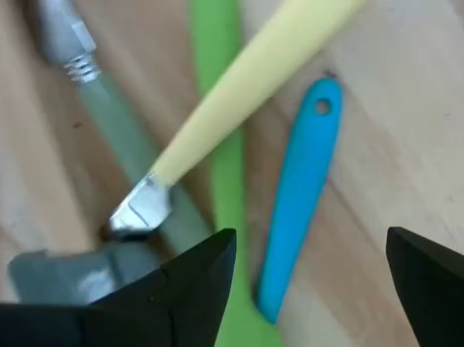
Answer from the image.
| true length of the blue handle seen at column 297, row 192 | 10.8cm |
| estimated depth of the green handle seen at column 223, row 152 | 12.5cm |
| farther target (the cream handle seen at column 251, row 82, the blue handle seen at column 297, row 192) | The blue handle |
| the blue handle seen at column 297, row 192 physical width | 1.8cm |
